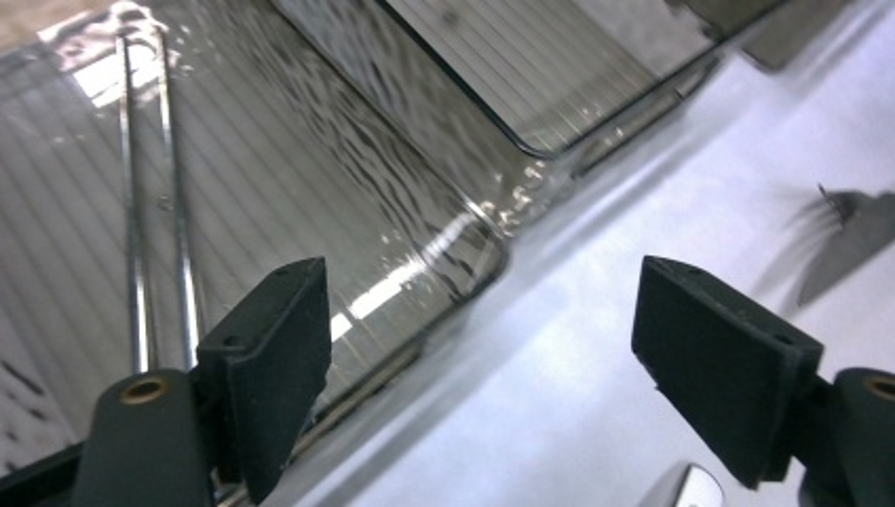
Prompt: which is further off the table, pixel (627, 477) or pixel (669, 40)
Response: It's pixel (669, 40).

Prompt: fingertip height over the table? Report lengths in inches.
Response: The tips are 3.6 inches up.

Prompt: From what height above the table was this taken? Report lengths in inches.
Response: The camera is at 7.8 inches.

